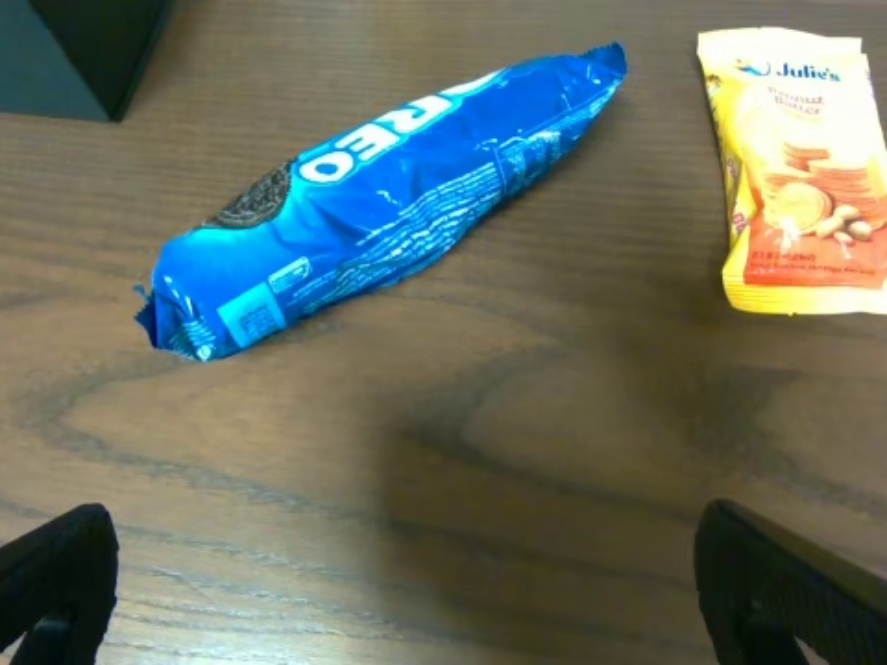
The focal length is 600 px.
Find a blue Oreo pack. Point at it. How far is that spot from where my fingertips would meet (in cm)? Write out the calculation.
Where the fingertips would meet: at (396, 550), depth ~ 9.5 cm
Blue Oreo pack: at (355, 215), depth ~ 19.3 cm
Ahead = object depth - fingertip depth = 19.3 - 9.5 = 9.8 cm
Right of the fingertips ~ -1.3 cm
Down from the fingertips ~ -7.2 cm
Distance = sqrt(ahead**2 + right**2 + down**2) = sqrt(9.8**2 + (-1.3)**2 + (-7.2)**2) = 12.2 cm
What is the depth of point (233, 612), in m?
0.182
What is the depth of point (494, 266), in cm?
22.2
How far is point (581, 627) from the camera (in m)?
0.175
